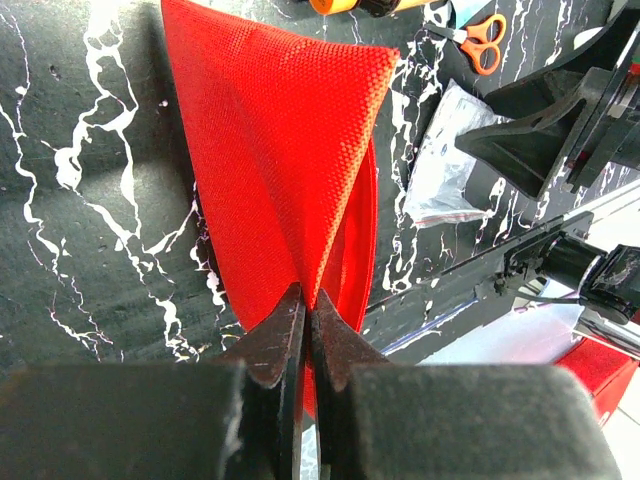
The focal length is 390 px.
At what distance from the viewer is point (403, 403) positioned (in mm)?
32

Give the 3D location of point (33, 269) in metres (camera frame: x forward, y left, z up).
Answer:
(0.203, 0.146, -0.014)

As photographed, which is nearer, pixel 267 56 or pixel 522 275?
pixel 267 56

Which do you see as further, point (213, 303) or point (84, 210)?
point (213, 303)

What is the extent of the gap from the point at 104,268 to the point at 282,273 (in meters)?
0.13

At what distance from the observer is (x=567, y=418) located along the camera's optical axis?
0.101 ft

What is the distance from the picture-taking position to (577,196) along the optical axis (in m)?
0.53

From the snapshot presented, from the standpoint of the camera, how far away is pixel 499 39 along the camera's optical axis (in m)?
0.32

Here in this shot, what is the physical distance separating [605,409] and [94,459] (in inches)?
41.58

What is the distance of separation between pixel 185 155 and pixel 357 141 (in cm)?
15.2

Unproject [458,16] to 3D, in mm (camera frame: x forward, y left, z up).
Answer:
(279, -105, 163)

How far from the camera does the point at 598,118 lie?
22.1 cm

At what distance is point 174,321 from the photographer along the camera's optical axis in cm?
26.3

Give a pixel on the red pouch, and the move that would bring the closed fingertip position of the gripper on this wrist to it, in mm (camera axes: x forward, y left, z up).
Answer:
[281, 150], offset (-39, 7, 45)

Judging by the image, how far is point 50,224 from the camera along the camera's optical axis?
0.20 meters

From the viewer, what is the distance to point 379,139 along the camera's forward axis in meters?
0.29

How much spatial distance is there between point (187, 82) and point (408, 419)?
159 mm

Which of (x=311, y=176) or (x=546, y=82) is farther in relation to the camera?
(x=546, y=82)
